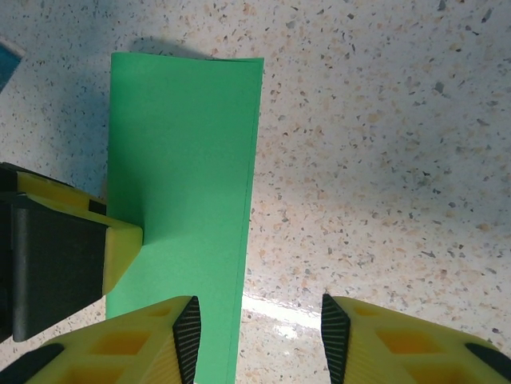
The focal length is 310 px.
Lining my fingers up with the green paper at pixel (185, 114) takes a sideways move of 41mm to the left.
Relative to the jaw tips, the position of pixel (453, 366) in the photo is lower.
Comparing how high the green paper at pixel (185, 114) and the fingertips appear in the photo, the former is higher.
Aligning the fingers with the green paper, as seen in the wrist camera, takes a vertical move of 36mm up.
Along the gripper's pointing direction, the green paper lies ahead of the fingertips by 106mm.
